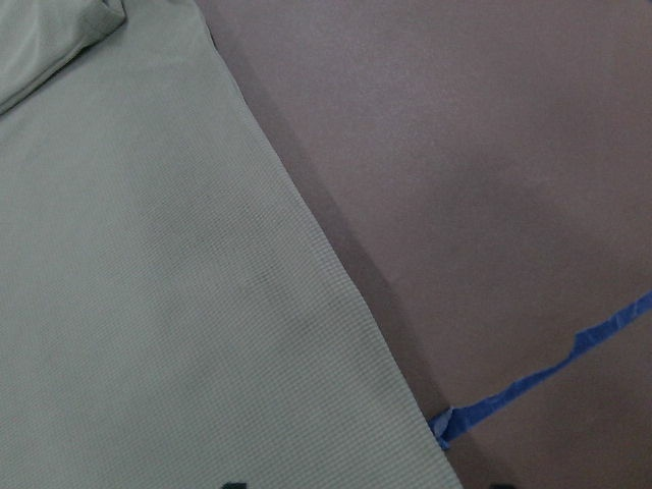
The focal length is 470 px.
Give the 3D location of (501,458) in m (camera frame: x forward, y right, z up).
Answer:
(0.168, 0.062, -0.077)

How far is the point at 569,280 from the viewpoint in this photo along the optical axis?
0.585 ft

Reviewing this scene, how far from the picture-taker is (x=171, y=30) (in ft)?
0.970

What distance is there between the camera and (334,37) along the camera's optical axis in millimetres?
251

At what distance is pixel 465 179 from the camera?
0.204 metres

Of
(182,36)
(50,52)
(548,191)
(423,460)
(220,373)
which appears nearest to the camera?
(423,460)

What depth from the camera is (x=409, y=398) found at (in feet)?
0.583

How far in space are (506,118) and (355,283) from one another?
9.8cm

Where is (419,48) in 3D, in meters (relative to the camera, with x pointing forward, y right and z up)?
(0.231, 0.045, 0.096)

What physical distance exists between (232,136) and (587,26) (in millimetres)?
175

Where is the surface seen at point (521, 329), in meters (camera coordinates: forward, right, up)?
(0.179, 0.074, -0.033)

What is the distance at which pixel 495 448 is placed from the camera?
17.0cm

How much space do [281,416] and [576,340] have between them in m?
0.118

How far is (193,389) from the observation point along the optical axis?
21.5 cm

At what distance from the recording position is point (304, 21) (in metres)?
0.261

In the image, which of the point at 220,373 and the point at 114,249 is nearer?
the point at 220,373

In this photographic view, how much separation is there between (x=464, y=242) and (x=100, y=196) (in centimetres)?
20.3

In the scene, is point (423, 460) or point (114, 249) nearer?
point (423, 460)

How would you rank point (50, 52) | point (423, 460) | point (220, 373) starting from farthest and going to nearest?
point (50, 52) → point (220, 373) → point (423, 460)

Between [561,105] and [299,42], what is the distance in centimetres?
13.9

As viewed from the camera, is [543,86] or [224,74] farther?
[224,74]

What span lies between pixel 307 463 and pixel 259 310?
6.7cm

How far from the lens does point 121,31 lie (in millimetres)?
311
